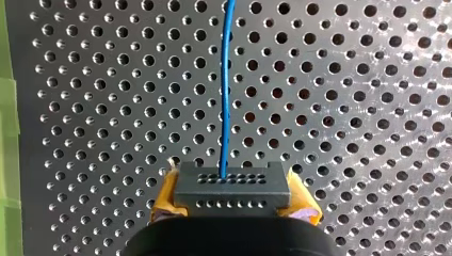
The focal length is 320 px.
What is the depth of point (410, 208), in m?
0.26
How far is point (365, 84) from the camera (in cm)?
23.9
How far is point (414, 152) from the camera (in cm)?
24.7
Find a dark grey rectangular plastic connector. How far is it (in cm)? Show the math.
Pixel: (248, 194)
Edges: (175, 189), (288, 189)
Apparent span = 288 - 175 = 113 px
Actual span ~ 3.9 cm
Depth = focal length * actual span / apparent span = 320 * 3.9 / 113 = 11.0 cm
